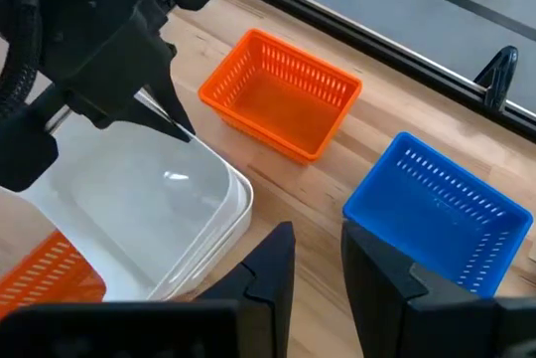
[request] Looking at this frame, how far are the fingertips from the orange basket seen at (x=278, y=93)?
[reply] about 34.7 centimetres
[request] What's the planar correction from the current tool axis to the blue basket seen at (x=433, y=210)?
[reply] 15.6 centimetres right / 10.7 centimetres down
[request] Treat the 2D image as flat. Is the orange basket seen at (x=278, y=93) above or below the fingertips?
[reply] above
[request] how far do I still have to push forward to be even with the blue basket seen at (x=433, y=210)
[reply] about 24.1 centimetres
